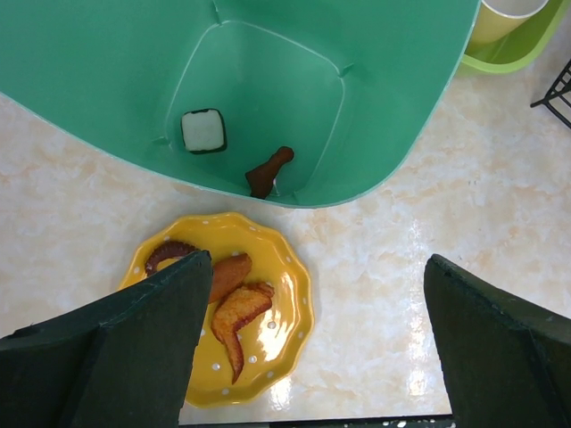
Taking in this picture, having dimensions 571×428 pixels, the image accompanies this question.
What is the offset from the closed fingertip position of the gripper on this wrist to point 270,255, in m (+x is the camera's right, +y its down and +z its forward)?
(-0.026, 0.024, 0.257)

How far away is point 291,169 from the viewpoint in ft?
1.371

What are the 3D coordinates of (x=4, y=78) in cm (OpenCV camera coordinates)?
(-12.4, -6.0, 17.9)

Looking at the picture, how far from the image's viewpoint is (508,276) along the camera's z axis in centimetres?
42.8

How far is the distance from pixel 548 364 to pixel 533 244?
1.442 ft

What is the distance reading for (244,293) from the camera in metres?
0.387

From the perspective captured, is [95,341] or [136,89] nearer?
[95,341]

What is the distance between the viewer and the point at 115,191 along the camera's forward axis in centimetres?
41.2

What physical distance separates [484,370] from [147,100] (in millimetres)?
362

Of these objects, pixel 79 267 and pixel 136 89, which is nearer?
pixel 136 89

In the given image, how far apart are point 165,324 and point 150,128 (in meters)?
0.318

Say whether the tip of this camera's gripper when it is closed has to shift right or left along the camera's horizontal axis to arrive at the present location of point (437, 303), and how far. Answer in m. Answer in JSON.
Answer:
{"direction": "right", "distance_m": 0.041}

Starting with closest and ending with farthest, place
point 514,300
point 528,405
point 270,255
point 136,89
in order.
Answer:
point 528,405 → point 514,300 → point 136,89 → point 270,255

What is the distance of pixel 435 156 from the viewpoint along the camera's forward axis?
0.427 metres

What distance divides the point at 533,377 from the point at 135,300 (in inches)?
3.55

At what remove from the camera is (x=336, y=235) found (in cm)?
42.1

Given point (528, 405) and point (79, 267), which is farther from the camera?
point (79, 267)

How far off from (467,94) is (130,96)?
357mm

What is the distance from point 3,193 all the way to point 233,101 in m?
0.250

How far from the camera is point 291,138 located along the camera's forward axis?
0.419 m

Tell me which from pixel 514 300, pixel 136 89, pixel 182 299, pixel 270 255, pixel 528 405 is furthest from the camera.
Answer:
pixel 270 255

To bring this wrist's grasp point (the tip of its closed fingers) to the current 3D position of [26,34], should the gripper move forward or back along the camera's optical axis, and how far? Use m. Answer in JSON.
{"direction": "forward", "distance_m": 0.052}

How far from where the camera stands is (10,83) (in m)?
0.182

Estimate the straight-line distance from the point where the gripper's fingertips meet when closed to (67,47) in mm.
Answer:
202

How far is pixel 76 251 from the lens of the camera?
40.9cm

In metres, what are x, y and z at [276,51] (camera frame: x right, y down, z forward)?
(-0.010, -0.178, 0.421)

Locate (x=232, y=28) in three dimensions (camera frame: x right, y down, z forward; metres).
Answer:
(-0.057, -0.201, 0.421)
